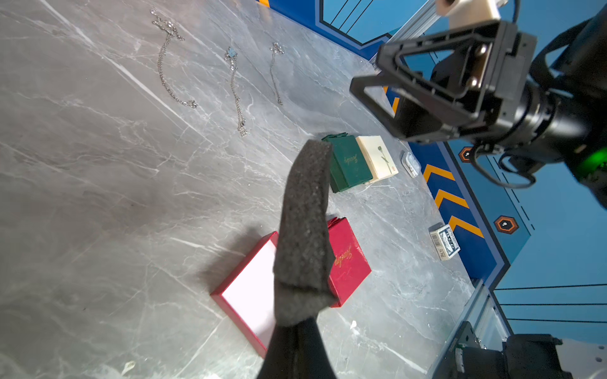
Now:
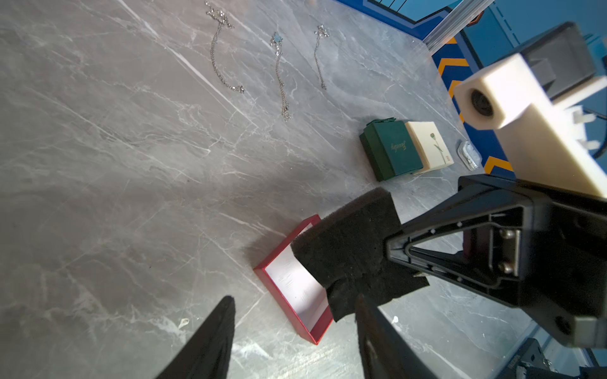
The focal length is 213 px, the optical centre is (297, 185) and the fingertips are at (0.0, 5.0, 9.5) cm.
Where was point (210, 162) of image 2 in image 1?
[158, 183]
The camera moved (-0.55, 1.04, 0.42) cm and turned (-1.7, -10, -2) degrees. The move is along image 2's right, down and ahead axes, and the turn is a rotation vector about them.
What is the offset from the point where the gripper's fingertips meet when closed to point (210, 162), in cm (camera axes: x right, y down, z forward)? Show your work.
In image 1: (158, 183)
Lens distortion: small, but non-square pixels can throw off triangulation
Estimated depth: about 23.0 cm
Right of the camera: about -9.4 cm
Down from the camera: about -2.3 cm
From the fingertips = (right, down, depth) - fingertips = (-9.4, -2.3, 23.0) - (0.0, 5.0, 9.5) = (-9.4, -7.3, 13.5) cm
Would closing now pinch that exact spot? no
